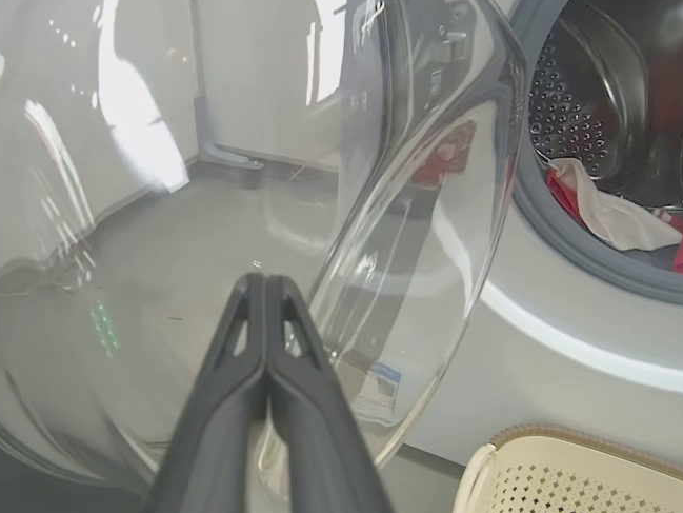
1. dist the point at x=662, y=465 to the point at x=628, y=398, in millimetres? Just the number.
79
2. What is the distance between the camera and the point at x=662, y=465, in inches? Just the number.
20.5
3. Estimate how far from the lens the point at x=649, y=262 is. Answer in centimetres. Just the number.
46.1
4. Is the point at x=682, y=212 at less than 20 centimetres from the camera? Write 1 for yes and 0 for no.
0
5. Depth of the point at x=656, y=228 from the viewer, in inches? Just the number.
18.9
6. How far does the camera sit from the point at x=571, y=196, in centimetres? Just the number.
48.4
